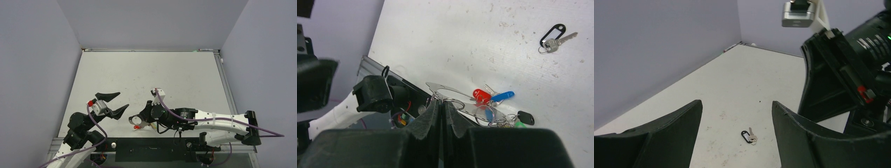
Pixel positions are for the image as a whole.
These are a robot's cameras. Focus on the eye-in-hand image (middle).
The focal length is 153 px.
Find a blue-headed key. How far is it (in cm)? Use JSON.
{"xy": [503, 95], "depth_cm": 31.6}
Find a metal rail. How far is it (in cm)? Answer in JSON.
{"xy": [372, 65], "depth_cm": 57.7}
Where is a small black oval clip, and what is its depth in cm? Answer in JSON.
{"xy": [554, 37], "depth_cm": 27.9}
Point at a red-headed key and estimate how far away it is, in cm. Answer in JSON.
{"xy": [481, 94], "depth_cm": 33.6}
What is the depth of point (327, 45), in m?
0.50
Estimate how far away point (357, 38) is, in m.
0.57
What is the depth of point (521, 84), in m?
0.30
